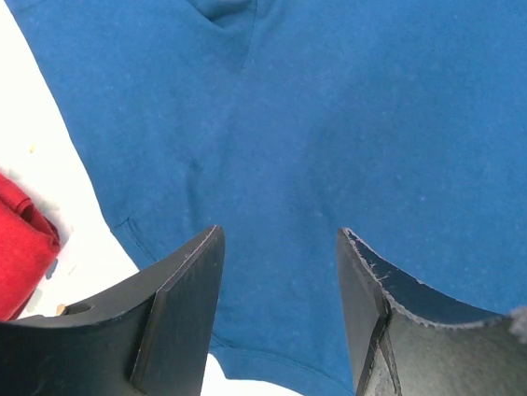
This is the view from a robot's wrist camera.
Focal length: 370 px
Query: Measure the gap from the fingertips to the red t-shirt seen at [18, 256].
1) 19.1 centimeters
2) 32.6 centimeters
Result: 1
